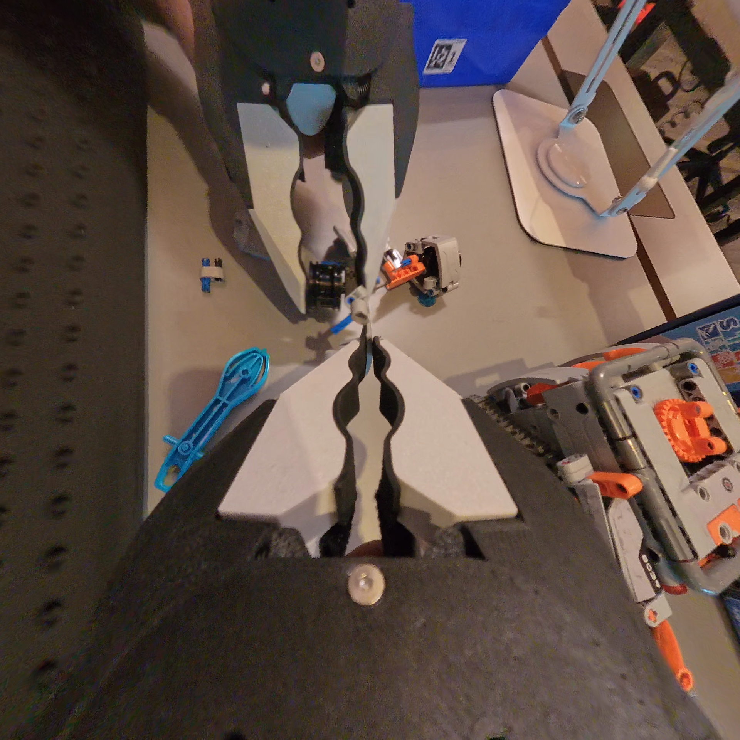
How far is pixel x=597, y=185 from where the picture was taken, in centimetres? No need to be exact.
38 centimetres
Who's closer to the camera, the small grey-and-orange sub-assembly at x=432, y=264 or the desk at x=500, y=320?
the small grey-and-orange sub-assembly
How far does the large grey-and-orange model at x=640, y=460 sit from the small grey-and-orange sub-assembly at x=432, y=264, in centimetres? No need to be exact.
18 centimetres
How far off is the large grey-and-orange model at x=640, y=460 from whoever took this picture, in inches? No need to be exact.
5 inches
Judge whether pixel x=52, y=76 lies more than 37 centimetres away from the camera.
no
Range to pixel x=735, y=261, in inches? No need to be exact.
79 inches
